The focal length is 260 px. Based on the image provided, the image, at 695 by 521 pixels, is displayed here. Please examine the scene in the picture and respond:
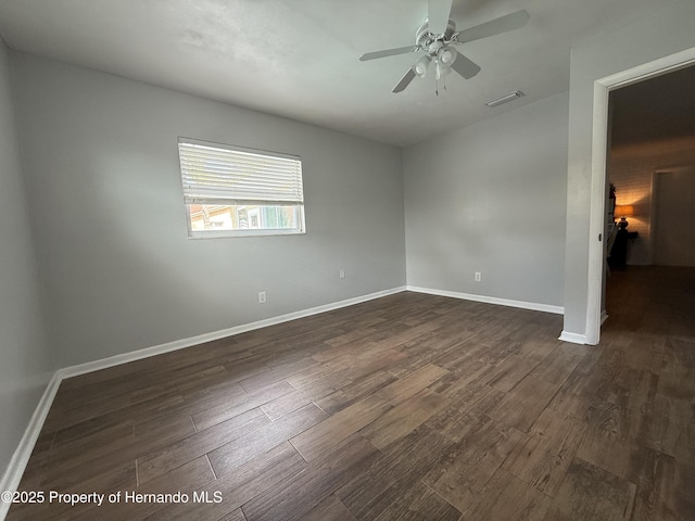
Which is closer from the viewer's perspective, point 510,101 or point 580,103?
point 580,103

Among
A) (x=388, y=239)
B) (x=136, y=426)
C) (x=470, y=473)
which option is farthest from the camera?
(x=388, y=239)

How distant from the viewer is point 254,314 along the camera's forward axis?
3.07m

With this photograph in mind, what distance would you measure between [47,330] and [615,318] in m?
5.32

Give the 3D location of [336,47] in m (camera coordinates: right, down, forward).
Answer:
(-0.09, -1.64, 1.99)

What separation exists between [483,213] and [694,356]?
2.33 meters

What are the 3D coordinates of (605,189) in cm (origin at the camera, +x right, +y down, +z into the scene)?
(220, -61, 221)

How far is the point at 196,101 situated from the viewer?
8.57 ft

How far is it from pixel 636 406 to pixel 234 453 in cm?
224

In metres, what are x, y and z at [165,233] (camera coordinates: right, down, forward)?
(-1.75, -0.26, 2.49)

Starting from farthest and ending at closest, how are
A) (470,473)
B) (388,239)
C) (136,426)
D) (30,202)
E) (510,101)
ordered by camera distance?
(388,239) > (510,101) > (30,202) > (136,426) > (470,473)

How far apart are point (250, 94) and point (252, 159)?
2.12 feet

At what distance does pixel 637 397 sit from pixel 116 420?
3172mm

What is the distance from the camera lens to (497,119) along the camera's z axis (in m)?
3.41

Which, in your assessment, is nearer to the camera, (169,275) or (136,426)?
(136,426)

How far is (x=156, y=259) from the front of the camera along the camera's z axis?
96.7 inches

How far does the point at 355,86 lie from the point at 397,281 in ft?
10.2

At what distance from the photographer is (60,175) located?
2053 millimetres

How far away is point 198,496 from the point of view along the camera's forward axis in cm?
109

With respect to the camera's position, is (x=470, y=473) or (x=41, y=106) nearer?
(x=470, y=473)

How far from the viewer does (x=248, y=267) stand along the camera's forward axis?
3000mm

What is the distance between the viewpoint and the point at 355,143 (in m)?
3.97

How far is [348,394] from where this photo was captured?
1735mm
